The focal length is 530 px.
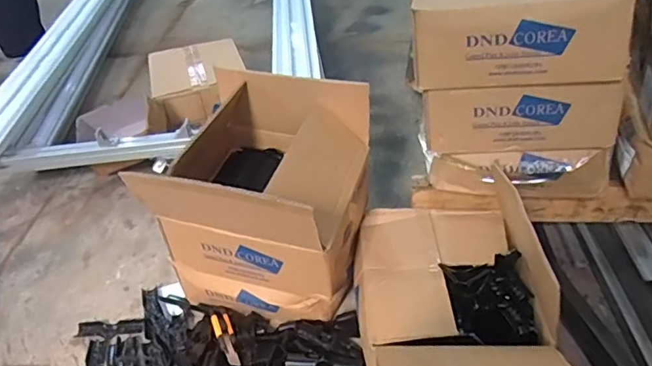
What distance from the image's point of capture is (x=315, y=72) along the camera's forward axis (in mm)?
1354

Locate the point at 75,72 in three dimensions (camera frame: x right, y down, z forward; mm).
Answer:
(-796, -352, 1685)

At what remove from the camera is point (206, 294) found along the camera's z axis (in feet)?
3.29

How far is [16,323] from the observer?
106.8cm

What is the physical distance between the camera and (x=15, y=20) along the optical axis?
6.388 feet

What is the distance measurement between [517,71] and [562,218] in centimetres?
38.6

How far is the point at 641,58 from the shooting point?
3.143 ft

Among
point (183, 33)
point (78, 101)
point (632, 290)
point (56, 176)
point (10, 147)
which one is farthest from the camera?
point (183, 33)

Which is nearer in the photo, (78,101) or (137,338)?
(137,338)

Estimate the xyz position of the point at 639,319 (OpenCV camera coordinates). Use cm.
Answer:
(55.7, 24.3, 93.1)

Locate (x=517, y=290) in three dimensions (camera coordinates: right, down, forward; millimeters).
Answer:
(323, 182, 885)

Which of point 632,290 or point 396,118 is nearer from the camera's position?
point 632,290

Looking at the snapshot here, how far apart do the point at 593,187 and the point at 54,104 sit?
4.610ft

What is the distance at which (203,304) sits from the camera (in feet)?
3.40

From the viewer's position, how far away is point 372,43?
1921mm

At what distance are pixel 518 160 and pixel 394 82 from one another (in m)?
0.80

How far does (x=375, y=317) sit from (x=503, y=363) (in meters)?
0.21

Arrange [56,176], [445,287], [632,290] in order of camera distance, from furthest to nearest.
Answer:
[56,176], [632,290], [445,287]

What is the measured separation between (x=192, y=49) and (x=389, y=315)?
3.819 feet

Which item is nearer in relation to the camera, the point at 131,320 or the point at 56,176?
the point at 131,320

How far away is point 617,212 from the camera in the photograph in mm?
1040

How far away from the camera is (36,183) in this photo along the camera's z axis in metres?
1.43

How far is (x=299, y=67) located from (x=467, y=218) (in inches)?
24.57
